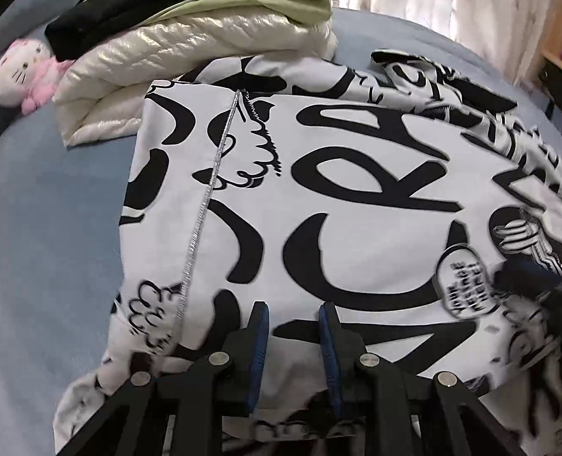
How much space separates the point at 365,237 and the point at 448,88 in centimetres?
25.0

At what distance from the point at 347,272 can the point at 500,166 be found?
0.183 metres

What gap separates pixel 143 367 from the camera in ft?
0.287

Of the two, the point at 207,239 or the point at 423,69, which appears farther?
the point at 423,69

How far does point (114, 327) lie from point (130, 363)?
0.019 metres

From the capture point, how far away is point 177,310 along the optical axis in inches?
4.14

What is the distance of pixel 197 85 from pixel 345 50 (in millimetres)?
299

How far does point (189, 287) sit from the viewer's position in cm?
11.1

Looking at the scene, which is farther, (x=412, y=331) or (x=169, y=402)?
(x=412, y=331)

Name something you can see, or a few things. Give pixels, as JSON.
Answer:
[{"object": "blue bed", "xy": [30, 222]}]

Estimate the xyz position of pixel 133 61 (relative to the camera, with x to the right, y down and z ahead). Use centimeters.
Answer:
(-11.5, -13.2, 14.6)

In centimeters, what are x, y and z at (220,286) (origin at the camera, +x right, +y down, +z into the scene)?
(-2.8, 2.7, 11.5)

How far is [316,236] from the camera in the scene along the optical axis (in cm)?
13.2

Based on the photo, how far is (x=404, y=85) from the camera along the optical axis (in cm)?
25.1

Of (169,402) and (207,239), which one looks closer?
(169,402)

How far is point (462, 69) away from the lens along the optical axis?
1.342 ft

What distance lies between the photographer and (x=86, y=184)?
166 millimetres

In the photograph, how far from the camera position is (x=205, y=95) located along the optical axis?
16.5cm
